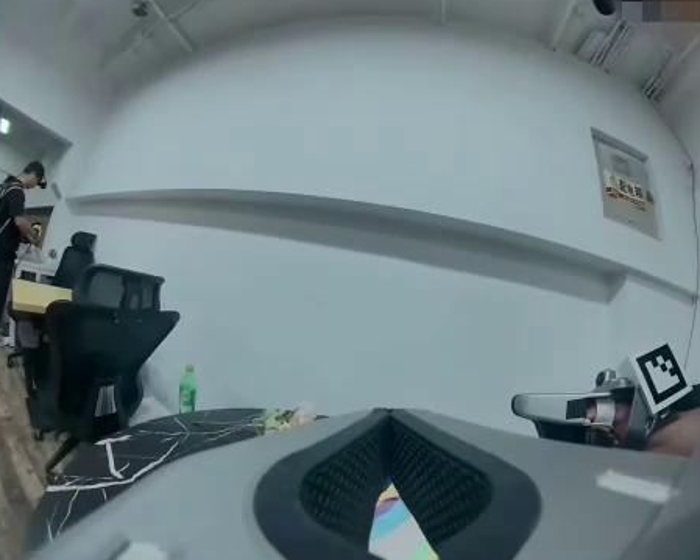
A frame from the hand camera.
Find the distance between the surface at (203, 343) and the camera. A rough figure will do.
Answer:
It's about 114 centimetres away.
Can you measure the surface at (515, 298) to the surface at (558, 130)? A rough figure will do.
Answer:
89 centimetres
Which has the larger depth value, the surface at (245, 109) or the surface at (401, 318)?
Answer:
The surface at (245, 109), I'd say.
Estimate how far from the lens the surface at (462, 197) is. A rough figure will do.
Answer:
About 82 centimetres from the camera.
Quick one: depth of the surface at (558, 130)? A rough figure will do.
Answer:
It's roughly 78 centimetres from the lens.
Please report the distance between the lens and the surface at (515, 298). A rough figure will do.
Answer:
It's about 85 centimetres away.
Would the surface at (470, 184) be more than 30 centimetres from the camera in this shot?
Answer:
yes
